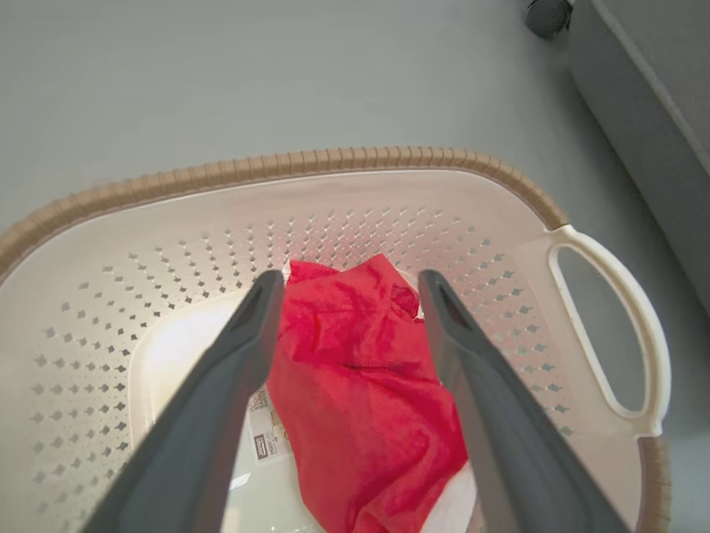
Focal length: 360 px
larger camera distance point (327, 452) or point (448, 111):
point (448, 111)
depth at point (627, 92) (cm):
33.2
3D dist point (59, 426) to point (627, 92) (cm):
51.5
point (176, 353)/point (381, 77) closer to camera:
point (176, 353)
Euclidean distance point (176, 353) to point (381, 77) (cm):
34.9
